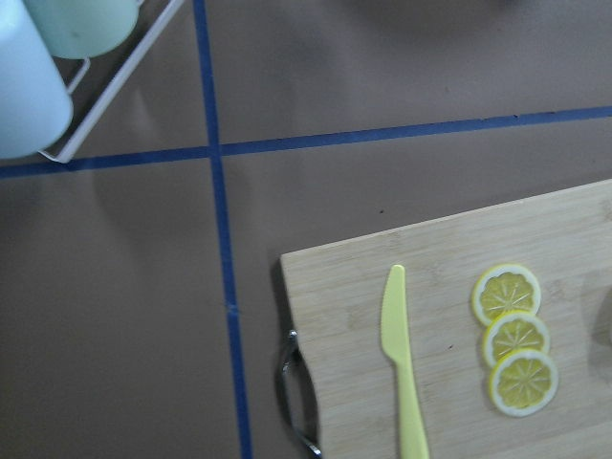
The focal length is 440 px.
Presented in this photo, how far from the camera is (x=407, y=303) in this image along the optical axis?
0.376 metres

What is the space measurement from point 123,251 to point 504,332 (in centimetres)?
32.9

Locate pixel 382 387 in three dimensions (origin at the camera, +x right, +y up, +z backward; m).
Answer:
(0.065, -0.131, -0.375)

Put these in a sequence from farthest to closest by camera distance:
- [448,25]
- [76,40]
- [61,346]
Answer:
[448,25] → [61,346] → [76,40]

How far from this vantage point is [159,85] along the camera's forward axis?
376 mm

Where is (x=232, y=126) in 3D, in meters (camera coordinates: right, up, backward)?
(-0.063, 0.090, -0.380)

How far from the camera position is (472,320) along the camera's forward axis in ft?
1.246

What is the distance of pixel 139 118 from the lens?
0.374 metres

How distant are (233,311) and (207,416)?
0.300 feet

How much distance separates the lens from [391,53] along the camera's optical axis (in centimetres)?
39.0

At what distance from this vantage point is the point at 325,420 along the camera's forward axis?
37.3cm

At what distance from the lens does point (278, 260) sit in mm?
381

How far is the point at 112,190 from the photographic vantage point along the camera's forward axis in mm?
372

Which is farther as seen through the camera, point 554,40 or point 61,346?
point 554,40

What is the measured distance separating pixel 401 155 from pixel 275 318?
17.9 centimetres

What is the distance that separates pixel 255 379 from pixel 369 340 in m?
0.102

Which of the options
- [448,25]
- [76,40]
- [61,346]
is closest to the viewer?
[76,40]

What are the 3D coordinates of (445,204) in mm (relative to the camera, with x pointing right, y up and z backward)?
(122, 25, -391)

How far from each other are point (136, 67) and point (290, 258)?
0.207 metres

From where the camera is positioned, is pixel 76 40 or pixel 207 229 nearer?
pixel 76 40

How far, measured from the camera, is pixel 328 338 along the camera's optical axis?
0.373 metres

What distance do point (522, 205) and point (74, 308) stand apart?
389 mm

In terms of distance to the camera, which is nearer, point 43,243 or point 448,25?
point 43,243
